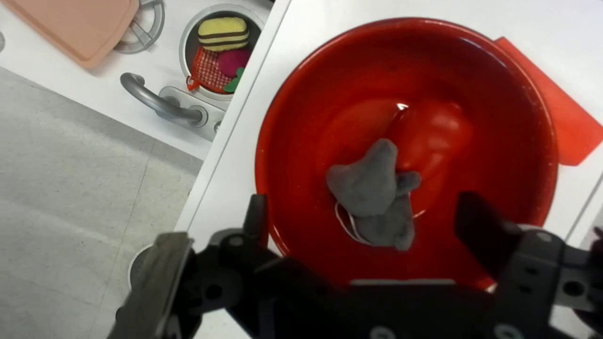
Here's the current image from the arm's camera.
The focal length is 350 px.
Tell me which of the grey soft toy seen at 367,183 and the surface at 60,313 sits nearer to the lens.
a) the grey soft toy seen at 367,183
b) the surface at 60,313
a) the grey soft toy seen at 367,183
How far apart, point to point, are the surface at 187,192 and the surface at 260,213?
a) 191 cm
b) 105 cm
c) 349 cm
b) 105 cm
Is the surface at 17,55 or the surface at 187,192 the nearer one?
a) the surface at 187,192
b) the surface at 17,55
b) the surface at 17,55
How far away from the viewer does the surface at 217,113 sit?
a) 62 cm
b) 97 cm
a) 62 cm
